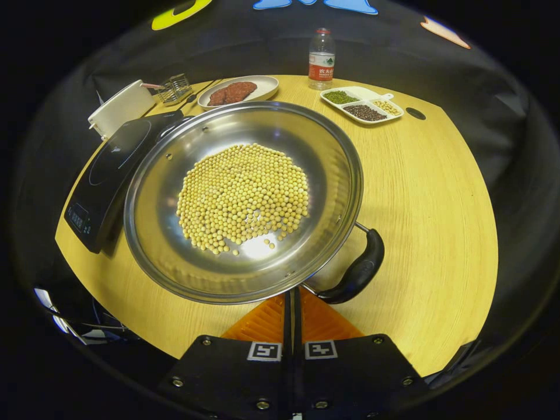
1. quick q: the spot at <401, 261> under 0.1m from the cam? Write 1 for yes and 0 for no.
0
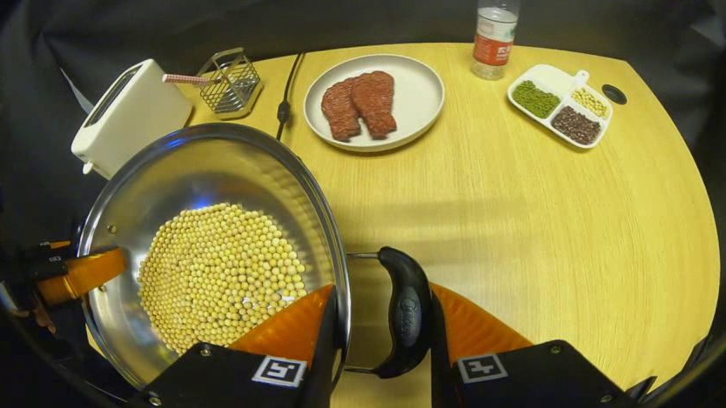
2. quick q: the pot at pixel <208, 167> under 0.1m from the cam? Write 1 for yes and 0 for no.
0
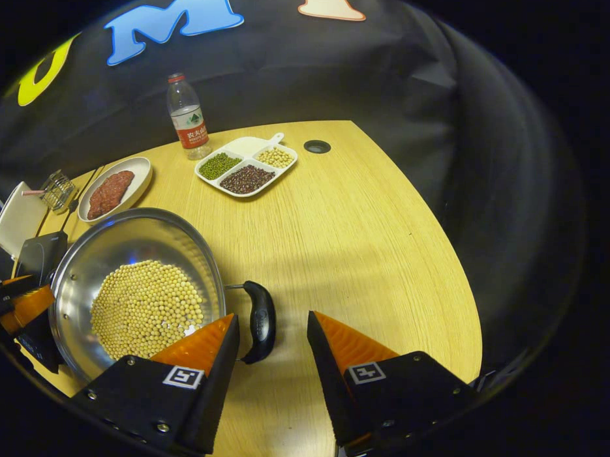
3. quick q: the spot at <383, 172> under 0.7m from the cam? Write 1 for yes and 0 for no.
1
